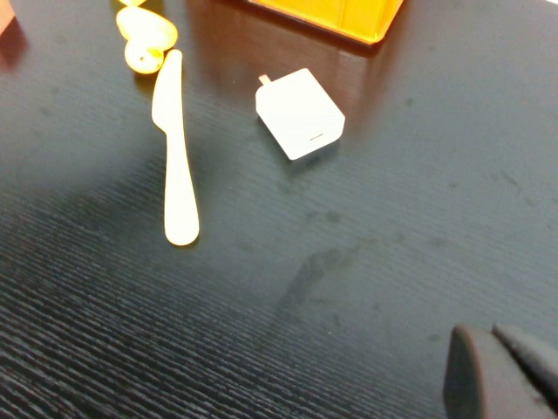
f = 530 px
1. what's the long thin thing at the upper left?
It's a pale yellow knife that looks like plastic.
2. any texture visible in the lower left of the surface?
Yes, there are fine parallel ridges or grain lines running across it.
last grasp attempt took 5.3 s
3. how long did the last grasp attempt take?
5.3 s
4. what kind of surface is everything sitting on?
It's a dark, nearly black flat surface, like a tabletop.
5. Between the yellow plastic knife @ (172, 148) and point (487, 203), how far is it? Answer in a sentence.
The Euclidean distance from point (487, 203) to the yellow plastic knife @ (172, 148) measures 0.232 m.
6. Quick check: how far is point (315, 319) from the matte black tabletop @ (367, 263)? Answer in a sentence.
The distance of point (315, 319) from the matte black tabletop @ (367, 263) is about 0.054 m.
